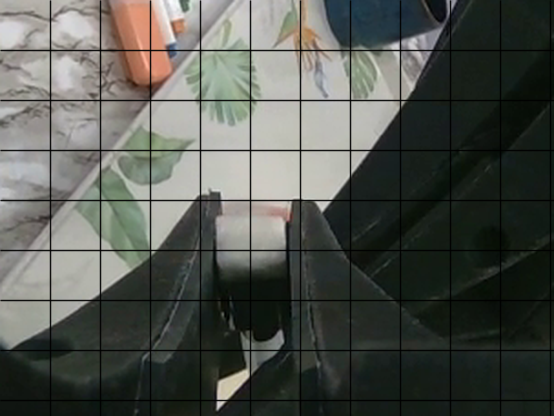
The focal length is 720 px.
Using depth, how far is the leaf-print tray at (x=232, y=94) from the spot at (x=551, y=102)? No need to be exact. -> roughly 31 centimetres
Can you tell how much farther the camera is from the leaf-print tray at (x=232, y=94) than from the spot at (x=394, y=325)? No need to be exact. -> Around 35 centimetres deeper.
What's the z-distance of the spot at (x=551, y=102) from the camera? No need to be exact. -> 14 centimetres from the camera.
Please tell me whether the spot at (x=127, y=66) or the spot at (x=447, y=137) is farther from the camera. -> The spot at (x=127, y=66) sits farther back.
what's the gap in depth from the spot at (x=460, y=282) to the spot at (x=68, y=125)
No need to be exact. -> by 18 centimetres
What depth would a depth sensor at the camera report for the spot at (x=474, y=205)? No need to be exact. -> The depth is 15 centimetres.
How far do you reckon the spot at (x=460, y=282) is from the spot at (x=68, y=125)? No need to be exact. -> The distance is about 23 centimetres.
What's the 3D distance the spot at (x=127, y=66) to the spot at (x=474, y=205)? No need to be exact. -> roughly 26 centimetres
